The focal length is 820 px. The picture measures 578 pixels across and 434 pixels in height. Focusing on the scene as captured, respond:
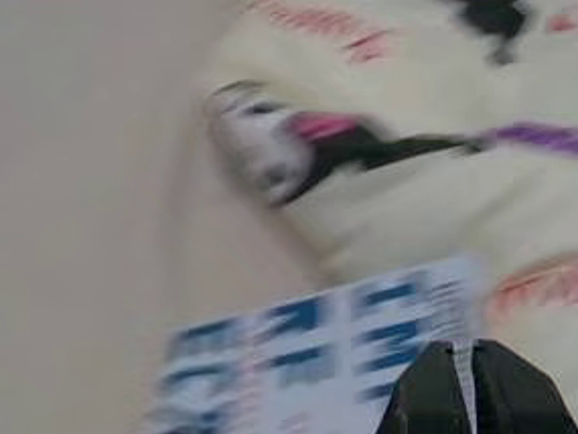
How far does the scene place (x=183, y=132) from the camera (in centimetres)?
71.8

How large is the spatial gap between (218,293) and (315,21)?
0.290m

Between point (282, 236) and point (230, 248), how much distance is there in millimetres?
39

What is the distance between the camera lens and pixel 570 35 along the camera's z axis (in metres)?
0.727

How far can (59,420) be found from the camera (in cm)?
50.3

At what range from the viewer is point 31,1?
0.928 meters

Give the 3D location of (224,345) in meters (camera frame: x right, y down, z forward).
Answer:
(-0.039, 0.079, 0.508)

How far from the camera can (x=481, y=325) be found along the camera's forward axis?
441mm

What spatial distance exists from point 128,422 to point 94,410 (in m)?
0.024

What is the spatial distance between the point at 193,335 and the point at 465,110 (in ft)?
0.915

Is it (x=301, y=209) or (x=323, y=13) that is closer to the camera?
(x=301, y=209)

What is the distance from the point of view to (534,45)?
71.8 cm

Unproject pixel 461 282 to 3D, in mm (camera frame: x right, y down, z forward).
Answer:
(100, 38, 467)

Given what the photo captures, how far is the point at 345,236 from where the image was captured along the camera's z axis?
20.76 inches

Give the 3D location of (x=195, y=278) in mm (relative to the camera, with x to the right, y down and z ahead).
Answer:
(-63, 44, 583)

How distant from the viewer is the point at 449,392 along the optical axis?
0.089m

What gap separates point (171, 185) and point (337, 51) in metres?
0.178

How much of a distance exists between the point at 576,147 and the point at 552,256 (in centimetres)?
16.8

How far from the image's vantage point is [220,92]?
0.665m
